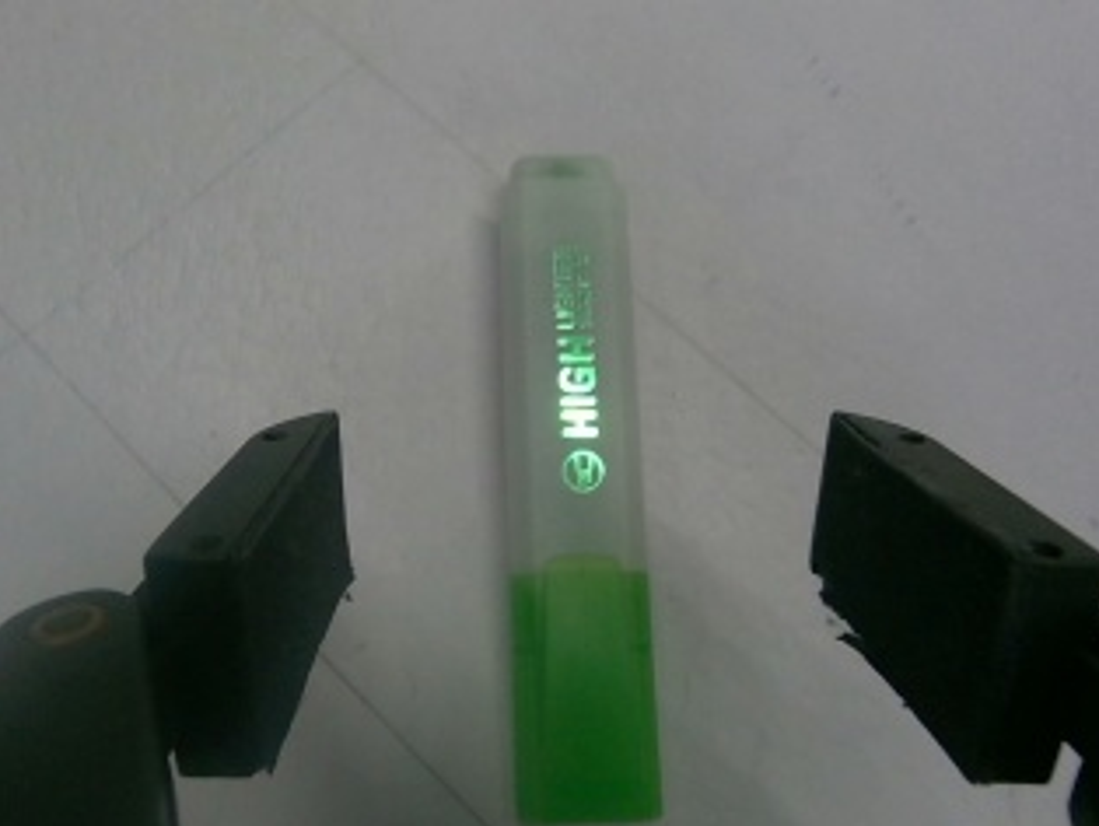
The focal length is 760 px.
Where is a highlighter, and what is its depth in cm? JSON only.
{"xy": [572, 488], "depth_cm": 13.6}
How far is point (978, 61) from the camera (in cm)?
18.0
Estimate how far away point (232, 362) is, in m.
0.153
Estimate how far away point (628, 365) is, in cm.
14.3
